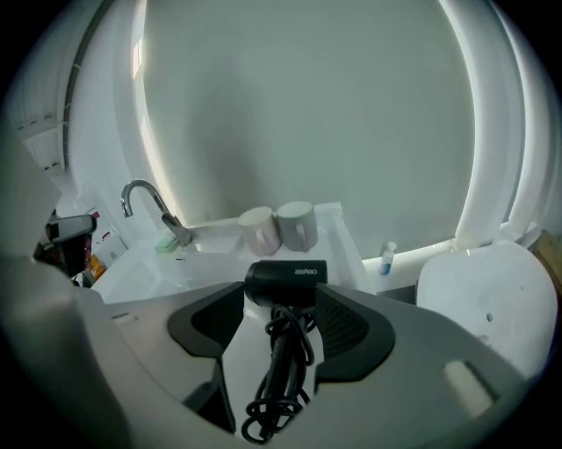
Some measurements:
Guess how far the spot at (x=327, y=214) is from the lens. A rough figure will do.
About 334 mm

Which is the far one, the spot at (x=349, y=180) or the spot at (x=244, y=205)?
The spot at (x=244, y=205)

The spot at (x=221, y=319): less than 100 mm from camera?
Yep

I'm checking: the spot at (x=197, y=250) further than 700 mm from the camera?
Nope

